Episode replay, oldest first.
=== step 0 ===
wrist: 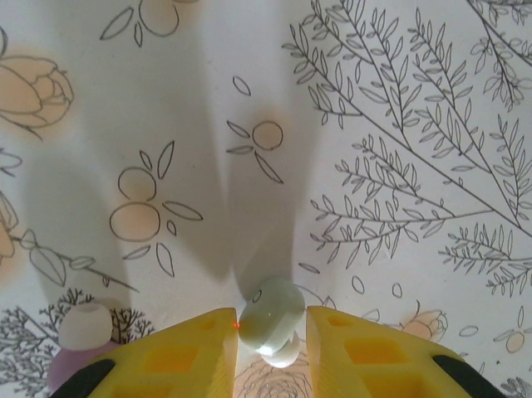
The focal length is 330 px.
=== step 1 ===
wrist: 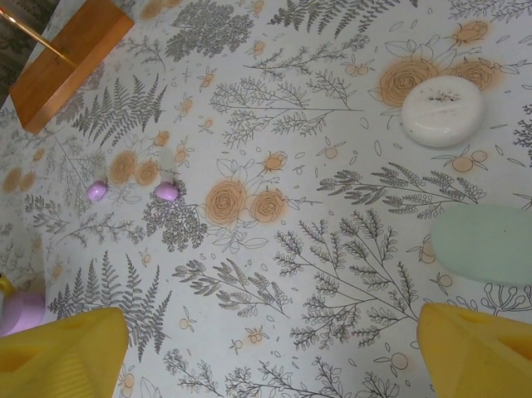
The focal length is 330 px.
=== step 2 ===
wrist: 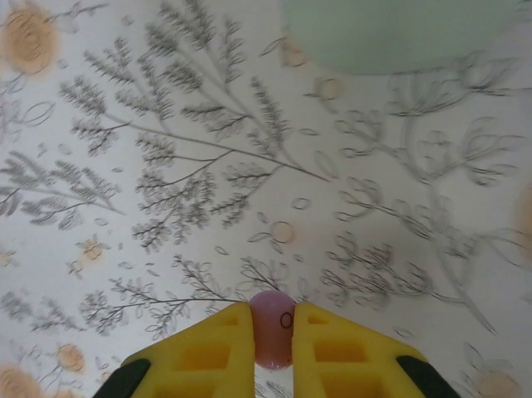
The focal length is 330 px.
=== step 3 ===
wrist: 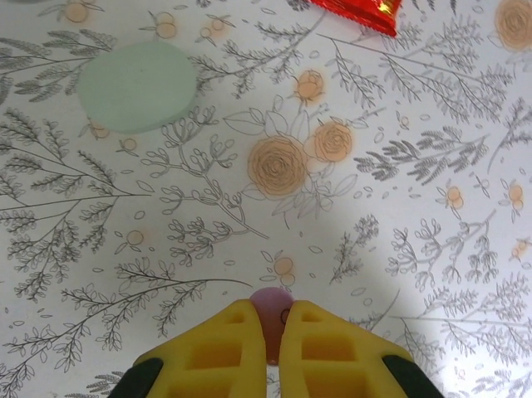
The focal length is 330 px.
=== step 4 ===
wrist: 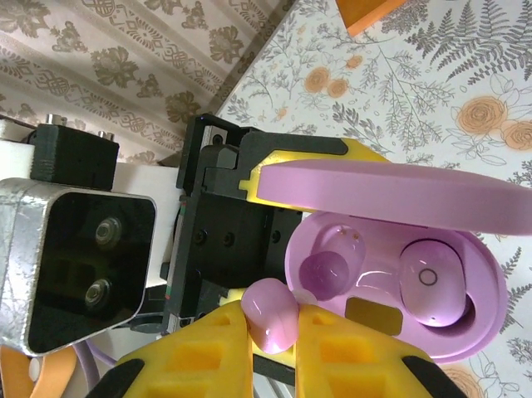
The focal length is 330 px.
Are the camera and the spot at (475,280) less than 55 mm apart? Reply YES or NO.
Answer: NO
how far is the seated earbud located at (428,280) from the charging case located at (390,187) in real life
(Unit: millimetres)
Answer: 36
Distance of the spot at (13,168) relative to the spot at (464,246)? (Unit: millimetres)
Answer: 124
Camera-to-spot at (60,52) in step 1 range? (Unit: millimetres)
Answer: 465
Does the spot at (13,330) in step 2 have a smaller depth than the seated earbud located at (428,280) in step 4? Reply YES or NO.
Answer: NO
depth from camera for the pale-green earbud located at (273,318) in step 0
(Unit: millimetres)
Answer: 92
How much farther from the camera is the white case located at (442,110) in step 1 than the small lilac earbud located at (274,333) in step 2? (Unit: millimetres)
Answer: 118
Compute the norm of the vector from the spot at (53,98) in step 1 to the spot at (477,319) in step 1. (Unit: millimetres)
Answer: 529
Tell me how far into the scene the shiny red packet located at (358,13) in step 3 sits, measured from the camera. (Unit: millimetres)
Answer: 203
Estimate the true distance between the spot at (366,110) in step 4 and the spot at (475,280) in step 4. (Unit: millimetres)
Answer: 346
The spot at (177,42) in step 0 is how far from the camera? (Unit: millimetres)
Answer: 79
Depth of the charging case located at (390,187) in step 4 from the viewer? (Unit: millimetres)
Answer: 58
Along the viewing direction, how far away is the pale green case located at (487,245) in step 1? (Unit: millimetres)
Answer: 182
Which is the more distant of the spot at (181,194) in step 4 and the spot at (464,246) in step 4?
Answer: spot at (181,194) in step 4
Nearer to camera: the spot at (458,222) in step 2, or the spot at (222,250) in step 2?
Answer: spot at (458,222) in step 2
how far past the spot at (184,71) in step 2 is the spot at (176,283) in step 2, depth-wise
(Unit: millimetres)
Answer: 22
